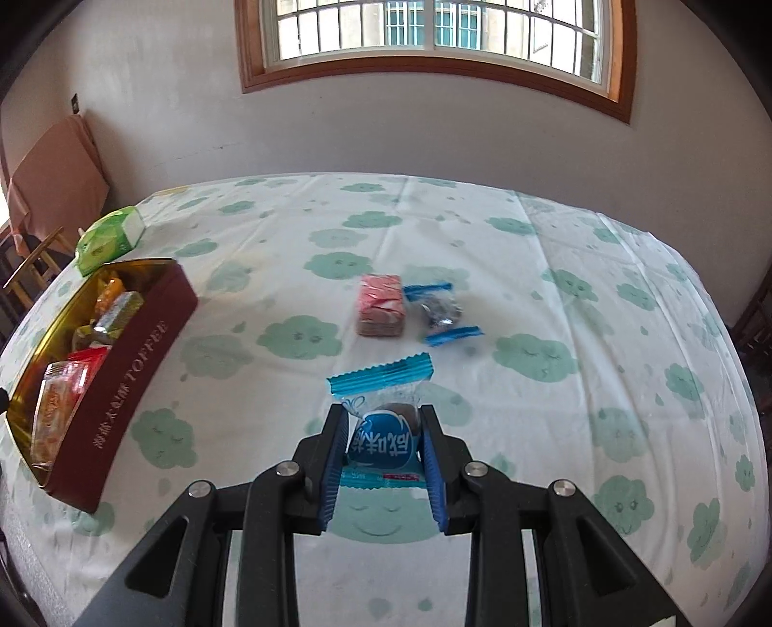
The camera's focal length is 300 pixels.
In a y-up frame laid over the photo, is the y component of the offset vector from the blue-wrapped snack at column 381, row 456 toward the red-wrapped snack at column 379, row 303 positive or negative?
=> positive
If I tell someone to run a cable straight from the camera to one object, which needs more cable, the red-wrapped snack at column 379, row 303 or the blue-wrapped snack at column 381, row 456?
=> the red-wrapped snack
